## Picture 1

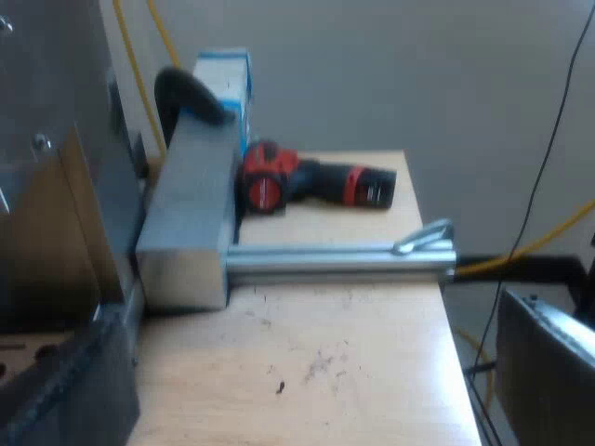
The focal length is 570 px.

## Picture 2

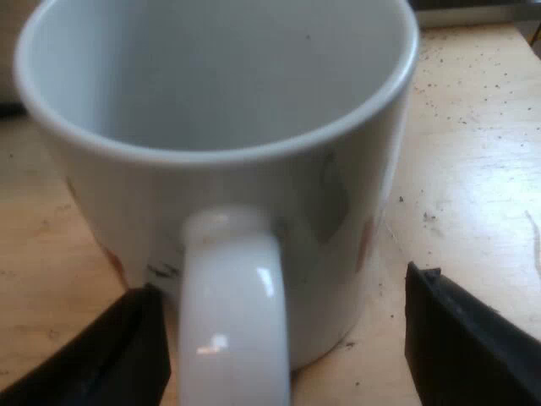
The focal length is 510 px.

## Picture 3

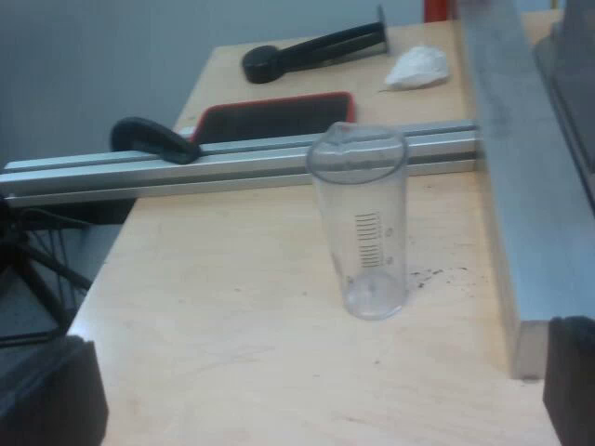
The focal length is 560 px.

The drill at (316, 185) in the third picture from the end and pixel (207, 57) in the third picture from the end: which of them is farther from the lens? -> Pixel (207, 57) in the third picture from the end sits farther back.
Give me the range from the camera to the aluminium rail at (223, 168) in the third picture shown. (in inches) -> It's roughly 17.9 inches from the lens.
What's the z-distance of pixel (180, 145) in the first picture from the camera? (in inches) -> 27.1 inches, roughly.
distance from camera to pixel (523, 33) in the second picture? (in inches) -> Close to 10.8 inches.
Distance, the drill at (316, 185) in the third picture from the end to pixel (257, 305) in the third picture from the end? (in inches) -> Estimated: 7.6 inches.
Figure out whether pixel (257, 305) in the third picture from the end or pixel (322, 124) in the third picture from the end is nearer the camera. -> pixel (257, 305) in the third picture from the end
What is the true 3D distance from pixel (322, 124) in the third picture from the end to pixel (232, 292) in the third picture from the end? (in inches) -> I'd say 26.9 inches.
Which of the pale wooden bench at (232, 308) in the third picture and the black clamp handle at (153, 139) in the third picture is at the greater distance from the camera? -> The black clamp handle, I'd say.
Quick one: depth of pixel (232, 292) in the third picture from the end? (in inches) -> It's roughly 23.9 inches from the lens.
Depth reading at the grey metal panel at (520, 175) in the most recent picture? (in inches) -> Its depth is about 13.6 inches.
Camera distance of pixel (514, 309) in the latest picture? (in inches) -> Roughly 11.1 inches.
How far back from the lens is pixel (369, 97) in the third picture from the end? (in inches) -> Around 46.3 inches.
